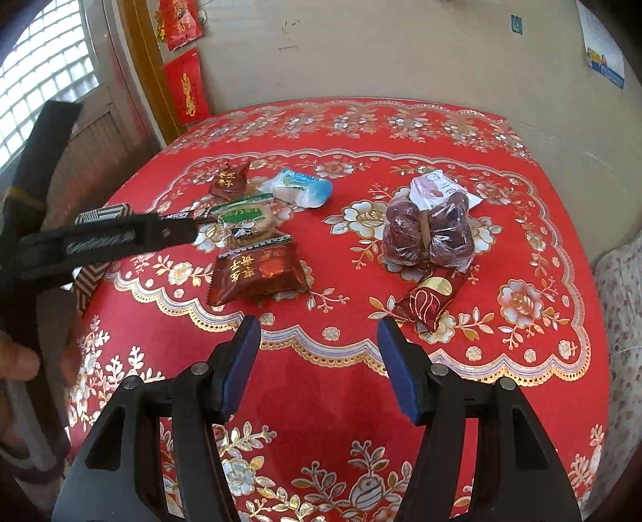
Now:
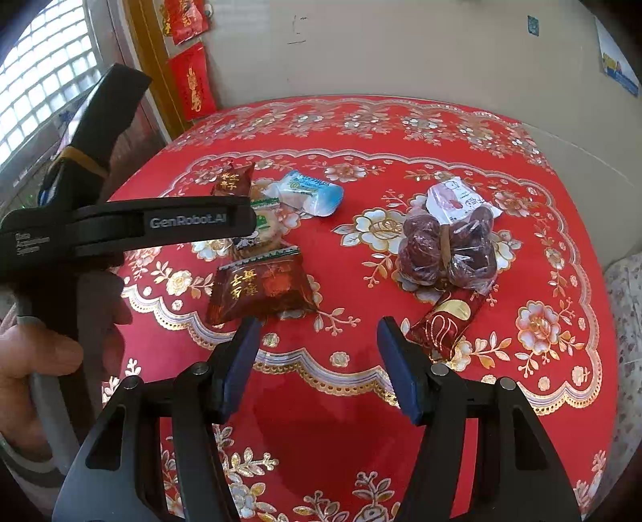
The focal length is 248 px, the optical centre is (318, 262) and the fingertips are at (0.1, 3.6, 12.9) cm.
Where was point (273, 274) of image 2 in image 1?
[269, 258]
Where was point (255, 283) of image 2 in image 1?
[252, 266]
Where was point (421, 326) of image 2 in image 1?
[405, 301]
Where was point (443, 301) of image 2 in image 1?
[425, 278]
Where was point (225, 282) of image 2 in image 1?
[225, 268]
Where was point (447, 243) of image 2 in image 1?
[426, 225]
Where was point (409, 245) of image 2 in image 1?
[391, 229]
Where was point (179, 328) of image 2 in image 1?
[181, 314]
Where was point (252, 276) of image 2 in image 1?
[249, 260]
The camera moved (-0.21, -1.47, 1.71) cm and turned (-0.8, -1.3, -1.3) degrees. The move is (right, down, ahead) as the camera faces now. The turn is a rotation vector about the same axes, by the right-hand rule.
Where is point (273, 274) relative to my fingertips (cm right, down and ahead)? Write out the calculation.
In image 1: (269, 258)
Lens distortion: small
With the camera's turn undone = (269, 258) rotated by (0.8, 1.3, 1.3) degrees = (275, 254)
Disparity in y = 254 - 274 = -20 px
Pixels from centre = 254 - 262 = -8 px
Depth = (focal length * move down - pixels from centre * move ahead) / disparity = (248 * (-1.47) - (-8) * 1.71) / (-20) = (-364.56 - (-13.68)) / (-20) = -350.88 / (-20) = 17.5 cm
Right of the camera = (x - centre x) * depth / focal length = (273 - 318) * 17.5 / 248 = -3.2 cm
Down from the camera = (y - centre y) * depth / focal length = (274 - 262) * 17.5 / 248 = 0.8 cm
Offset = (right, down, depth) - fingertips = (-3.2, 0.8, 17.5) - (0.1, 3.6, 12.9) = (-3.3, -2.8, 4.6) cm
Would closing now pinch that exact spot? no
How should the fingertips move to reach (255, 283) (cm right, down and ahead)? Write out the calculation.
In image 1: (252, 266)
Lens distortion: small
With the camera's turn undone = (252, 266) rotated by (0.8, 1.3, 1.3) degrees = (258, 261)
Disparity in y = 261 - 283 = -22 px
Pixels from centre = 261 - 262 = -1 px
Depth = (focal length * move down - pixels from centre * move ahead) / disparity = (248 * (-1.47) - (-1) * 1.71) / (-22) = (-364.56 - (-1.71)) / (-22) = -362.85 / (-22) = 16.5 cm
Right of the camera = (x - centre x) * depth / focal length = (255 - 318) * 16.5 / 248 = -4.2 cm
Down from the camera = (y - centre y) * depth / focal length = (283 - 262) * 16.5 / 248 = 1.4 cm
Offset = (right, down, depth) - fingertips = (-4.2, 1.4, 16.5) - (0.1, 3.6, 12.9) = (-4.3, -2.2, 3.6) cm
Would closing now pinch that exact spot? no
